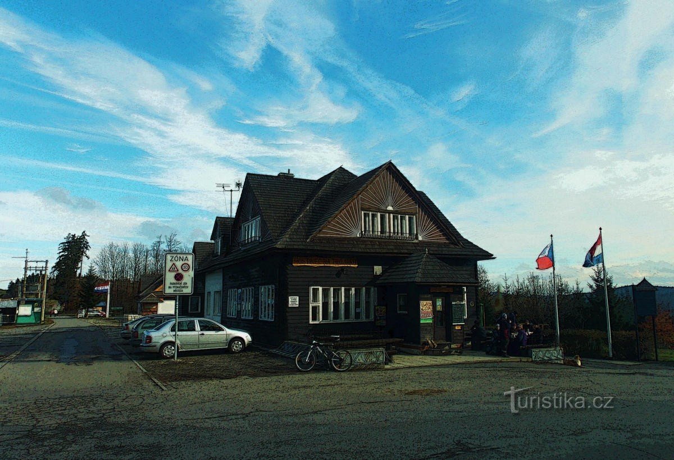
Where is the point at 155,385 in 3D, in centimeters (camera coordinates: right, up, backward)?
(-472, -404, -1216)

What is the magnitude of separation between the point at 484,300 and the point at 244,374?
92.4 feet

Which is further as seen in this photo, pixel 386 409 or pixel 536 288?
pixel 536 288

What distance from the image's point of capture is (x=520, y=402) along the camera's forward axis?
32.1 ft

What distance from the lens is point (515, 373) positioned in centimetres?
1409

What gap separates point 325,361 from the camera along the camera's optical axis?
14906 mm

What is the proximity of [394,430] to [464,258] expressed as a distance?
56.8ft

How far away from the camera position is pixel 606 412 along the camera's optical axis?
29.6ft

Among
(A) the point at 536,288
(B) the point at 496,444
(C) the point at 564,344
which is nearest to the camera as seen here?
(B) the point at 496,444

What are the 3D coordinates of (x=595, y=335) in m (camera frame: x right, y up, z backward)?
(11.53, -4.71, -20.89)

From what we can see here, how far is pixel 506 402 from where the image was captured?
9.74m

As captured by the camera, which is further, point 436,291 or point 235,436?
point 436,291

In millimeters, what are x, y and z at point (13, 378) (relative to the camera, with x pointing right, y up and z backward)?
(-9287, -4276, -13461)

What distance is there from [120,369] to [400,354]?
10.2 metres

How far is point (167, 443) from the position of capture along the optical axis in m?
6.98

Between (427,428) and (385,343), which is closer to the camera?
(427,428)

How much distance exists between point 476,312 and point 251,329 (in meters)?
11.3

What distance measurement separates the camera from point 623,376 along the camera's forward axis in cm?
1409

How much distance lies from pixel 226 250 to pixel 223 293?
2.66m

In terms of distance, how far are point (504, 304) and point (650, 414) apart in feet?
101

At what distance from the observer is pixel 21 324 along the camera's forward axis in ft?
175

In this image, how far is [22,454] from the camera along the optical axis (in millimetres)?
6484

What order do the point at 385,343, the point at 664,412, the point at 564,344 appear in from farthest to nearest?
the point at 564,344, the point at 385,343, the point at 664,412
